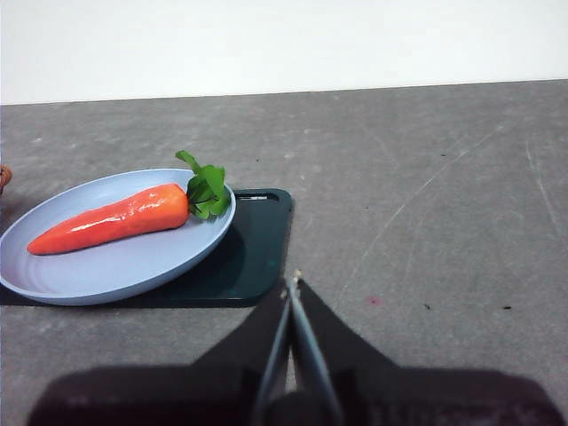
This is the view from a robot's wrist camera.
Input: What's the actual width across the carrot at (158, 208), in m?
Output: approximately 0.031 m
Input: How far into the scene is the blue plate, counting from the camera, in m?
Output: approximately 0.328 m
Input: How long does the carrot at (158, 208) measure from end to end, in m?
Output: approximately 0.125 m
